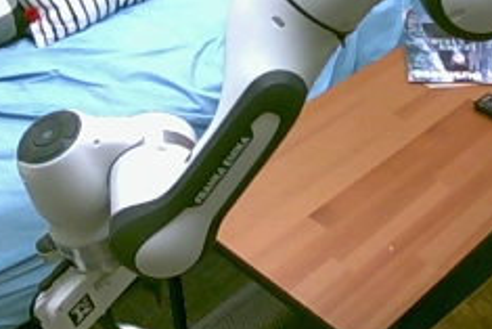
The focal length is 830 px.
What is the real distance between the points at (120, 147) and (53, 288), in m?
0.185
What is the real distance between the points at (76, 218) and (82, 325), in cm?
16.2
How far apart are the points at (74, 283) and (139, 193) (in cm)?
18.1
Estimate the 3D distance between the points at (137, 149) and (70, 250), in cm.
14.1
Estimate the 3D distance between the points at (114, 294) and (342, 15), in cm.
45.2
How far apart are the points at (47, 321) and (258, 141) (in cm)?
33.8
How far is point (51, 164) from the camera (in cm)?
79.6
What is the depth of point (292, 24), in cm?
73.8
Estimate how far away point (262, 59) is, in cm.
73.8
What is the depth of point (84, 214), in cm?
84.0
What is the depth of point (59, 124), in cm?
82.1
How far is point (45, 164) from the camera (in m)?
0.796
